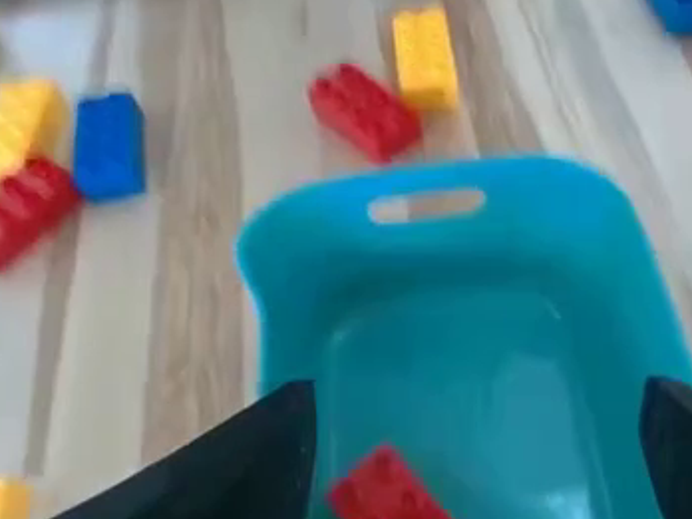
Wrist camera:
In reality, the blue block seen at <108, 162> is 35mm wide.
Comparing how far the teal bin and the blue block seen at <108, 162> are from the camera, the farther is the blue block.
